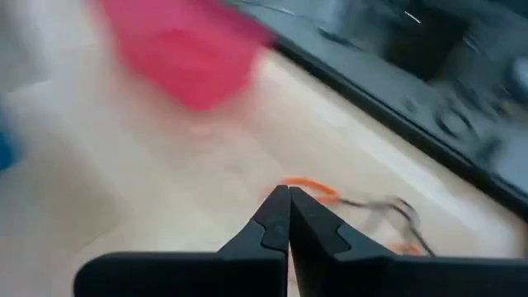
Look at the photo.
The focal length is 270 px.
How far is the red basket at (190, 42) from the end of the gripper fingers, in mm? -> 363 millimetres.
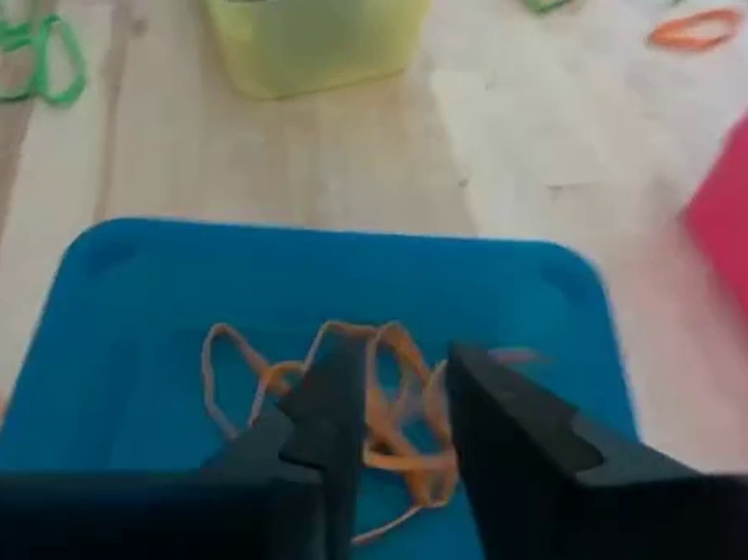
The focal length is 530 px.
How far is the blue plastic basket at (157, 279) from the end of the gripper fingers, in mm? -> 134 millimetres.
